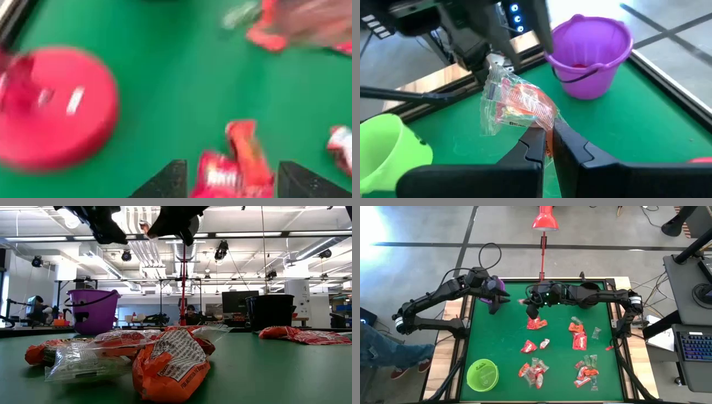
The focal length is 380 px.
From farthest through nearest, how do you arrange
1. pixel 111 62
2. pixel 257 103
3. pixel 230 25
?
pixel 230 25
pixel 111 62
pixel 257 103

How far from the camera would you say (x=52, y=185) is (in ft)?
1.247

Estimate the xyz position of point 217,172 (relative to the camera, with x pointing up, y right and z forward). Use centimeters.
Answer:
(-7.6, 4.2, 38.1)

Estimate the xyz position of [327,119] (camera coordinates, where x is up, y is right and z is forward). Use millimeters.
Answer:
(-24, 180, 436)

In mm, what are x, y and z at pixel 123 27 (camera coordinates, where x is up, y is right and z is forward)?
(95, -68, 513)

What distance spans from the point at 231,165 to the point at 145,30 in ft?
0.736

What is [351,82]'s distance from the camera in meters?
0.471

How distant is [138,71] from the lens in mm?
469

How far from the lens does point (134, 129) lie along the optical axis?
0.421m

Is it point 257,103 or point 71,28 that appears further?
point 71,28

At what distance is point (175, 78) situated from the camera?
0.465 m

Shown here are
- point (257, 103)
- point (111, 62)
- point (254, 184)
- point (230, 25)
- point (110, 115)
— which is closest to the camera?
point (254, 184)

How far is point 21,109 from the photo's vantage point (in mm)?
389

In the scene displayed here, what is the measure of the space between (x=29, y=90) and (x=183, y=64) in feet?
0.627

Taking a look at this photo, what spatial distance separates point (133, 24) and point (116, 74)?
89 millimetres

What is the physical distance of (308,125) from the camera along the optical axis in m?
0.430

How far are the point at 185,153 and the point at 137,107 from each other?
3.17 inches

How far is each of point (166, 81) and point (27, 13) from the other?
0.696 feet

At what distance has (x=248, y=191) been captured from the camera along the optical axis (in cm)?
36.9

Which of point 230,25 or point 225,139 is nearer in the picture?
point 225,139

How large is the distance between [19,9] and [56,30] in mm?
55

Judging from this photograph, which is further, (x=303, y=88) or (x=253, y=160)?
(x=303, y=88)

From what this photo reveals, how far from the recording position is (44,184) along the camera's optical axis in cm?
38.1
